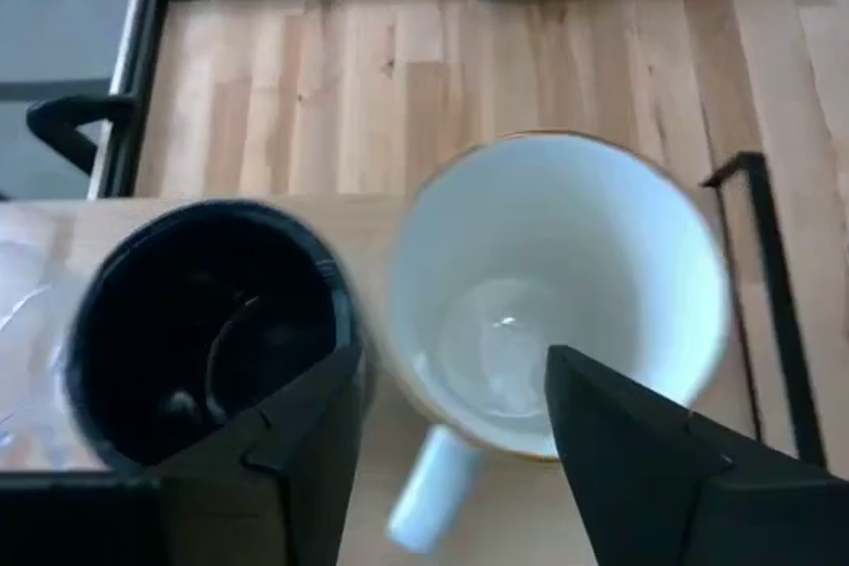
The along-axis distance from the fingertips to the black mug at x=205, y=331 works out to 5.1 in.
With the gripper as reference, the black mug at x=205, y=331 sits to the left.
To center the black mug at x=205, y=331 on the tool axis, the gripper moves 4.4 in left and 2.1 in down.
